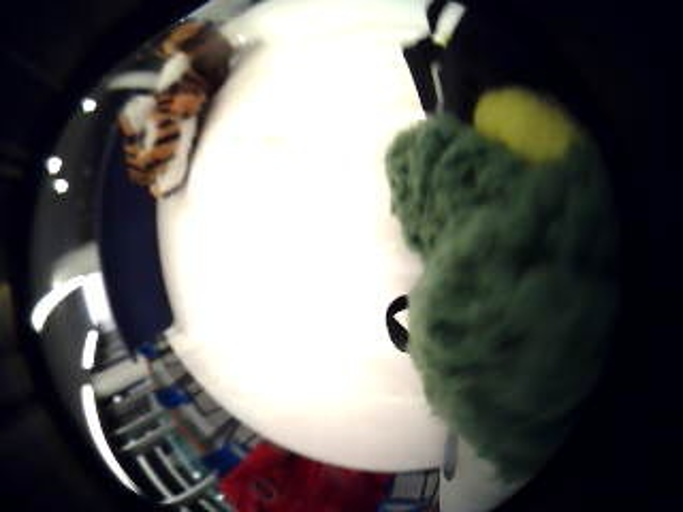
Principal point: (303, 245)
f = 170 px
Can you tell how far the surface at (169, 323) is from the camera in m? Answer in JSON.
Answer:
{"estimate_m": 0.191}
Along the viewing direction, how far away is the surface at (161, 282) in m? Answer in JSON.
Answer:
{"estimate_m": 0.186}
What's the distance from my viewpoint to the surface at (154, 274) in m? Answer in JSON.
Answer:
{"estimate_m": 0.178}
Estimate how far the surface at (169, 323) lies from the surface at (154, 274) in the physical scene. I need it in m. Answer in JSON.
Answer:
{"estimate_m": 0.080}
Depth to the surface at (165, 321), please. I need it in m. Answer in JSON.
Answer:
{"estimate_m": 0.186}
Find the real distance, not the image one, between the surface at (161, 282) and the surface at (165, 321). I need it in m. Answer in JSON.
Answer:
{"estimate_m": 0.061}
